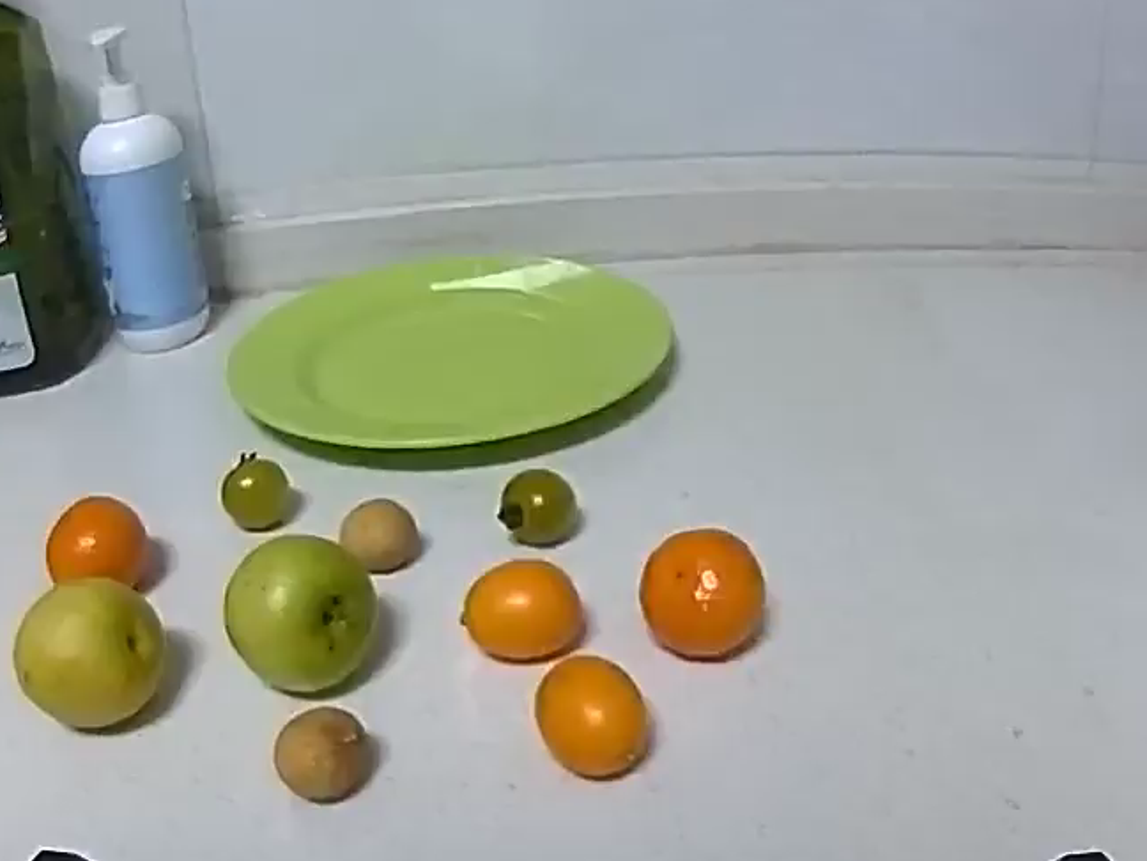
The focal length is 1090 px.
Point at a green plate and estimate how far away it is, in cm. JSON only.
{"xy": [443, 349], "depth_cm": 55.6}
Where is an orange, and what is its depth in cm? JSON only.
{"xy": [590, 709], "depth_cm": 30.7}
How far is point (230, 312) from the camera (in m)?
0.634
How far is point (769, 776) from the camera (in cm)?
31.4
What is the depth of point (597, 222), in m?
0.656
